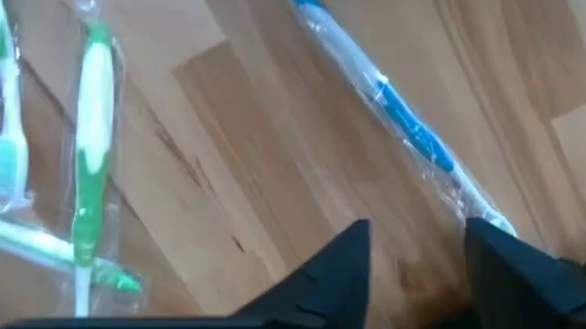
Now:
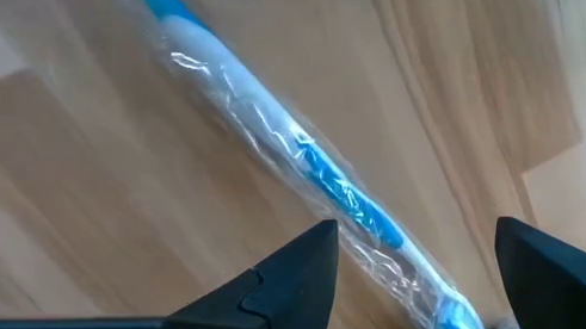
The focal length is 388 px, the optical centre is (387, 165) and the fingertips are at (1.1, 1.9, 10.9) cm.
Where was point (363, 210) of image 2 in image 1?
[423, 135]
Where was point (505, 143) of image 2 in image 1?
[535, 96]
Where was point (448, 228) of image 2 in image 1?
[489, 159]
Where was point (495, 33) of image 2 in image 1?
[523, 13]
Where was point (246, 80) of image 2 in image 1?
[343, 37]
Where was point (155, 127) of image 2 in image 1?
[290, 72]
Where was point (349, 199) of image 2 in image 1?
[412, 126]
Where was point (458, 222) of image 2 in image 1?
[497, 155]
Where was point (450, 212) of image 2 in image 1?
[490, 147]
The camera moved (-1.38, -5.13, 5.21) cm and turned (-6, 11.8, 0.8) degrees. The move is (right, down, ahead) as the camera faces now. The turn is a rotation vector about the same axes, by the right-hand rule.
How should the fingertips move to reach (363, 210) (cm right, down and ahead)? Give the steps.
In image 1: (423, 135)
Lens distortion: small
With the camera's turn undone = (423, 135) rotated by (6, -11.8, -0.8) degrees = (342, 93)
Disparity in y = 93 - 210 = -117 px
Pixels from centre = 93 - 165 = -72 px
Depth = (focal length × move down - pixels from centre × move ahead) / disparity = (388 × (-5.13) - (-72) × 5.21) / (-117) = (-1990.44 - (-375.12)) / (-117) = -1615.32 / (-117) = 13.8 cm
Right of the camera = (x - centre x) × depth / focal length = (363 - 387) × 13.8 / 388 = -0.9 cm
Down from the camera = (y - centre y) × depth / focal length = (210 - 165) × 13.8 / 388 = 1.6 cm
Offset = (right, down, depth) - fingertips = (-0.9, 1.6, 13.8) - (1.1, 1.9, 10.9) = (-2.0, -0.3, 2.9) cm
Between the fingers? no
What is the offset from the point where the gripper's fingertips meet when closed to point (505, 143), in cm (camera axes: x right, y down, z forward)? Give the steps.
In image 1: (535, 96)
Lens distortion: small
With the camera's turn undone = (535, 96) rotated by (6, -11.8, -0.8) degrees = (450, 57)
Disparity in y = 57 - 143 = -86 px
Pixels from centre = 57 - 165 = -108 px
Depth = (focal length × move down - pixels from centre × move ahead) / disparity = (388 × (-5.13) - (-108) × 5.21) / (-86) = (-1990.44 - (-562.68)) / (-86) = -1427.76 / (-86) = 16.6 cm
Right of the camera = (x - centre x) × depth / focal length = (505 - 387) × 16.6 / 388 = 5.0 cm
Down from the camera = (y - centre y) × depth / focal length = (143 - 165) × 16.6 / 388 = -0.9 cm
Offset = (right, down, depth) - fingertips = (5.0, -0.9, 16.6) - (1.1, 1.9, 10.9) = (3.9, -2.8, 5.7) cm
Between the fingers? no
